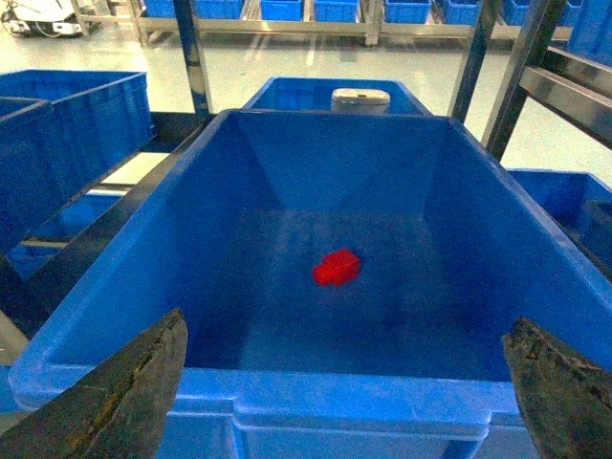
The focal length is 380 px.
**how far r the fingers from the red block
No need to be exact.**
approx. 15 in

